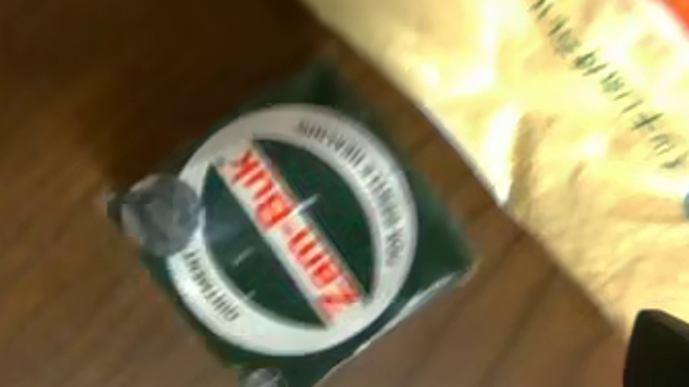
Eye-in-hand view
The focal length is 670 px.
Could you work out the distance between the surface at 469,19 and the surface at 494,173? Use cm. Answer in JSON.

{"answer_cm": 4.3}

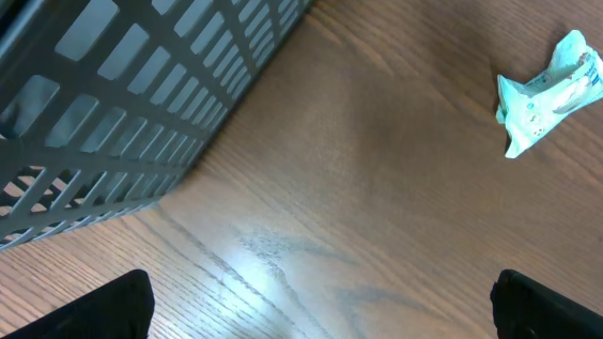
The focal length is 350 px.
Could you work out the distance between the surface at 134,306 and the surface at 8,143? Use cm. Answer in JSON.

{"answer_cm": 8.4}

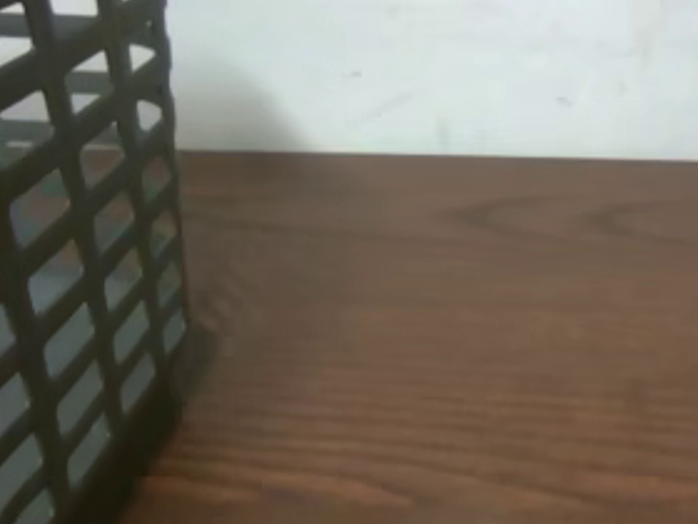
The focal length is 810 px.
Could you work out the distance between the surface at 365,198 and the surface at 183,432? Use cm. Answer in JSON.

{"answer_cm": 23.3}

